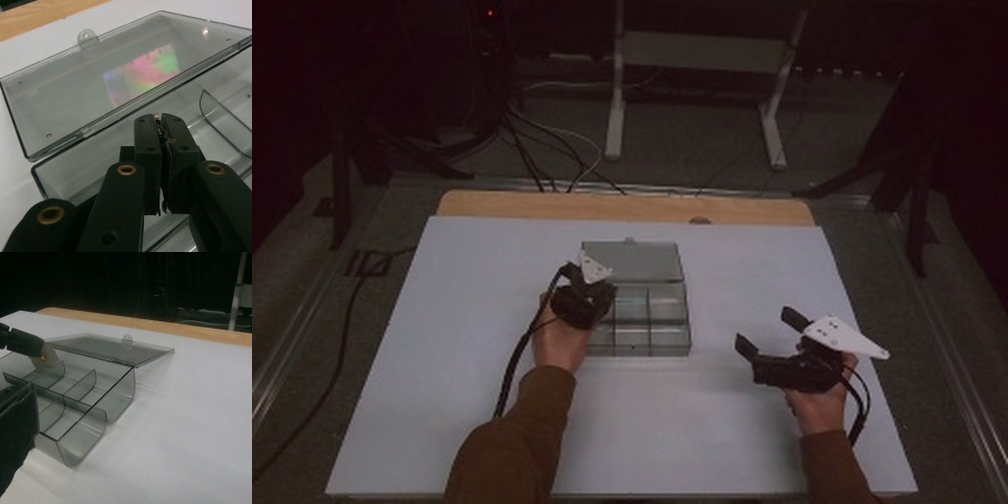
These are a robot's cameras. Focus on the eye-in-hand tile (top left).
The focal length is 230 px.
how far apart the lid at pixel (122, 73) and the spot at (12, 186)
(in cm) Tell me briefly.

About 12.6 centimeters, straight-line.

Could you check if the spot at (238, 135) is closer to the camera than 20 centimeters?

Yes.

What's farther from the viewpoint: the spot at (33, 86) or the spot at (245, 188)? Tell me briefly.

The spot at (33, 86), by depth.

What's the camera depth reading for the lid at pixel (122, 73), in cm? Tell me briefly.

20.8 centimeters from the camera.

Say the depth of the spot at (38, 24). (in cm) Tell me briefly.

That's 29.3 centimeters.

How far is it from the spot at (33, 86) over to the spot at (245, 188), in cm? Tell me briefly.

Approximately 19.0 centimeters.

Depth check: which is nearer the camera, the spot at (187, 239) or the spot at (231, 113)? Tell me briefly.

The spot at (187, 239), I think.

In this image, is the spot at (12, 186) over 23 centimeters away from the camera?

No.

